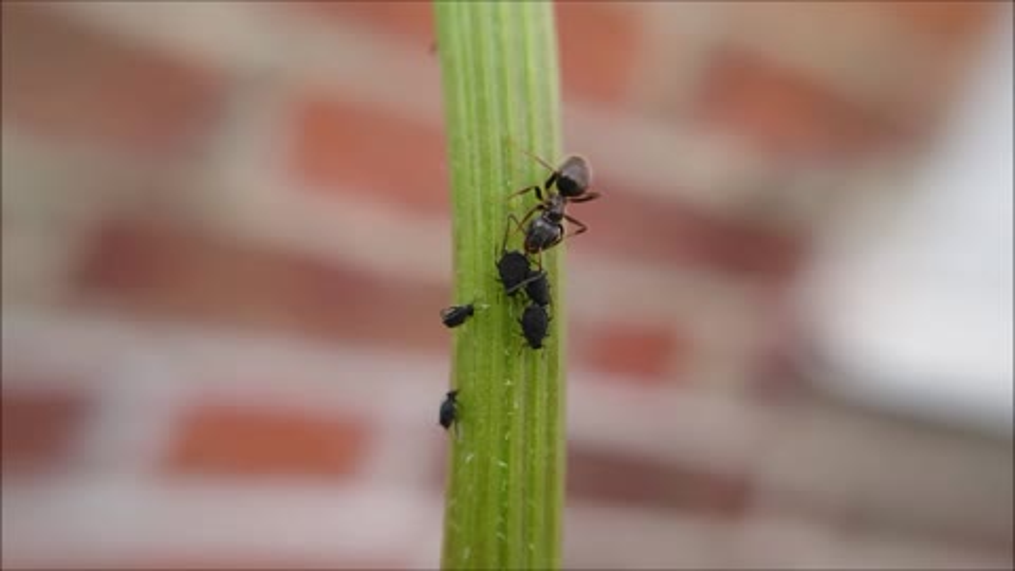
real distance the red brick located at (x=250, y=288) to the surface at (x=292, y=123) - 9.9 centimetres
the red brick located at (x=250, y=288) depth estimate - 99.3 centimetres
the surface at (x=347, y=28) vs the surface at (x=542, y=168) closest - the surface at (x=542, y=168)
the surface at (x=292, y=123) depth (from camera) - 97.3 centimetres
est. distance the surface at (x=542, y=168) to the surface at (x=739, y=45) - 59.9 centimetres
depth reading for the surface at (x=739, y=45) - 111.1 centimetres
